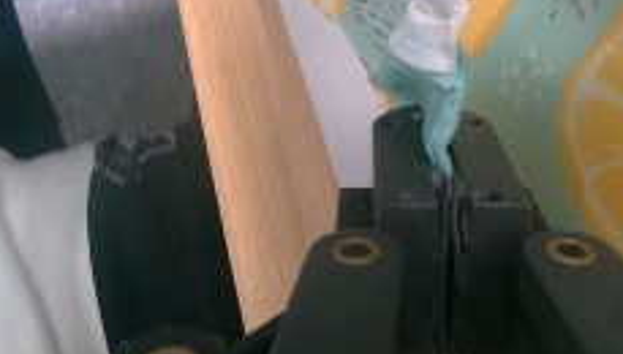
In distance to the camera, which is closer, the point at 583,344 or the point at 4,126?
the point at 583,344

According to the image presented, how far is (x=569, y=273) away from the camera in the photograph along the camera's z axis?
0.07 meters

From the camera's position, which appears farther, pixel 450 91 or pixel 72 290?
pixel 72 290

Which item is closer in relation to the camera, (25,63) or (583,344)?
(583,344)

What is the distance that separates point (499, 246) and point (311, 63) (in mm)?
105

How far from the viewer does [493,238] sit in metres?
0.08

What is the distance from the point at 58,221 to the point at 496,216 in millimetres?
226

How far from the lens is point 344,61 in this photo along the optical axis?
167 mm

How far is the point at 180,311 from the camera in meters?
0.24

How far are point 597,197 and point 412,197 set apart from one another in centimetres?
7.4

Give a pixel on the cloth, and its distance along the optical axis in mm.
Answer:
[428,53], 93 mm

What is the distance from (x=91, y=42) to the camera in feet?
3.34

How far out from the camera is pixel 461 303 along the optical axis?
3.22 inches

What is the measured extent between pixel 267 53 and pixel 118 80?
0.87 meters

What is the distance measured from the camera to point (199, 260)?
9.80 inches

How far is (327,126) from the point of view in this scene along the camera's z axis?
0.16 meters

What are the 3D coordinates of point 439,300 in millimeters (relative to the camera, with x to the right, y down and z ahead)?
(18, 17, 83)

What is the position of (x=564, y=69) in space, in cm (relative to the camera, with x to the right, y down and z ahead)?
(6.3, -2.7, 14.0)
